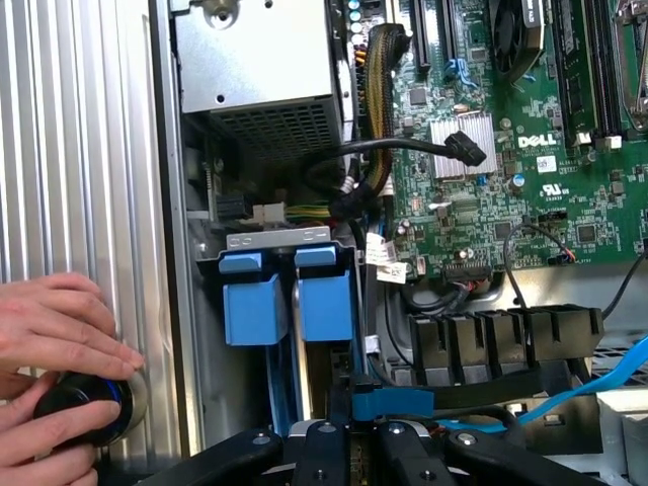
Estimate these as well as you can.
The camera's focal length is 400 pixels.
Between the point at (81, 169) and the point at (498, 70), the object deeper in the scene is the point at (81, 169).
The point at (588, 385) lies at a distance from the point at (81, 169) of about 399 millimetres.
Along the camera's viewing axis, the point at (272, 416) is 192 millimetres out.
